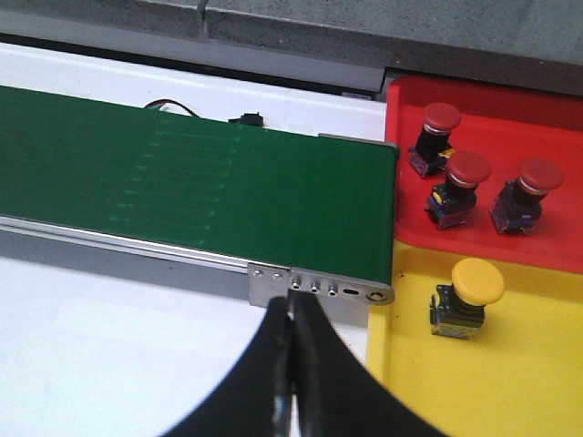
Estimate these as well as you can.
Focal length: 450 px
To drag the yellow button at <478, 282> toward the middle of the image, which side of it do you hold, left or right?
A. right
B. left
B.
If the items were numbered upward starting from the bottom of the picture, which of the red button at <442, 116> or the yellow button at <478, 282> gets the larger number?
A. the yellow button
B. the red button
B.
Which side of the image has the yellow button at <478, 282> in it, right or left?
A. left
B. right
B.
